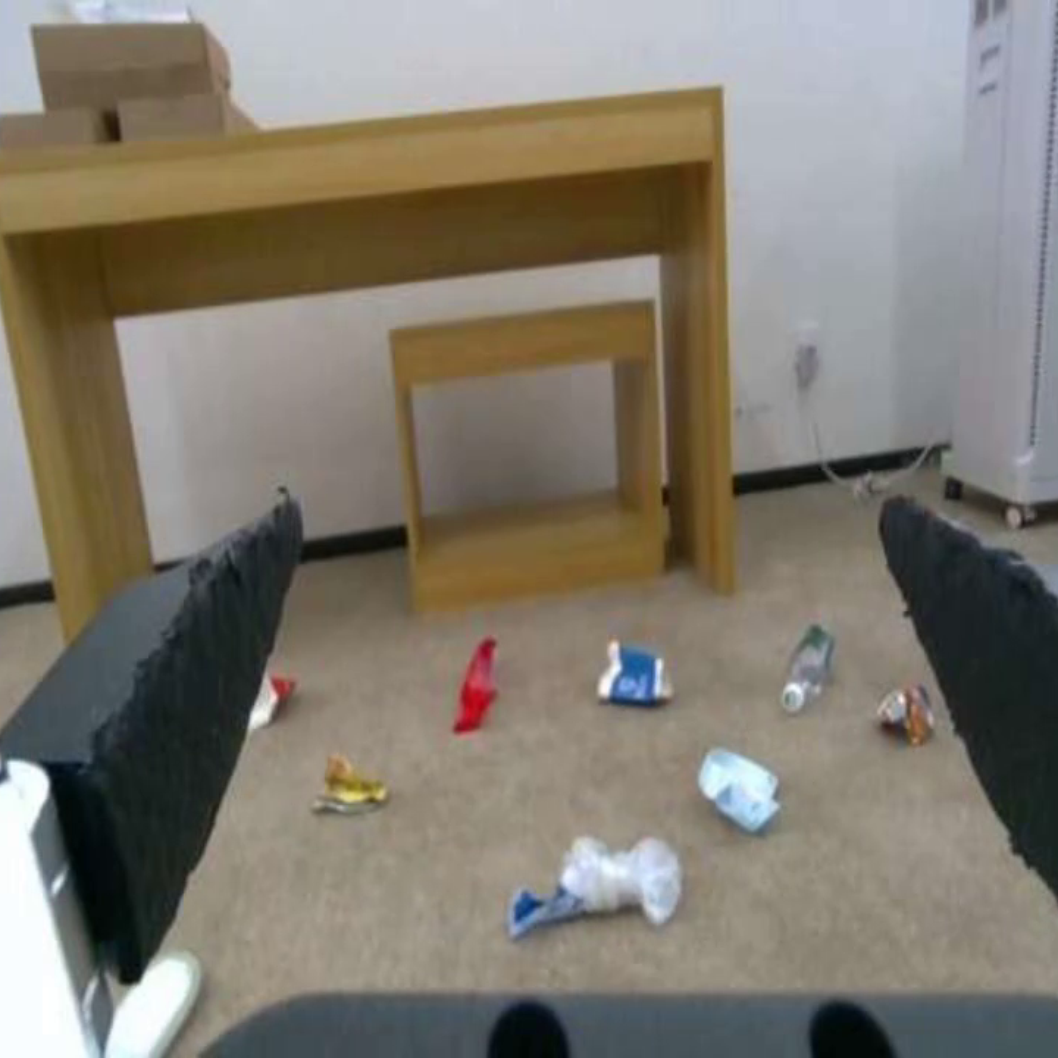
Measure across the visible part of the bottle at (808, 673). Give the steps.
Physical size ~ 13.8 cm
Endpoints: (796, 711), (823, 629)
Size in pixels = sqrt((823 - 796)**2 + (711 - 629)**2) = 86 px
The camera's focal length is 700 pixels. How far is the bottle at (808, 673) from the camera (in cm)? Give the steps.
Distance = focal length * physical size / size in pixels = 700 * 13.8 / 86 = 112.3 cm
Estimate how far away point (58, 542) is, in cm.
131.0
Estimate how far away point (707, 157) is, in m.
1.355
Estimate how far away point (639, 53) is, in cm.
189.4
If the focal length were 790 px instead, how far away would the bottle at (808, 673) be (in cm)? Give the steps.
Distance = focal length * physical size / size in pixels = 790 * 13.8 / 86 = 126.8 cm
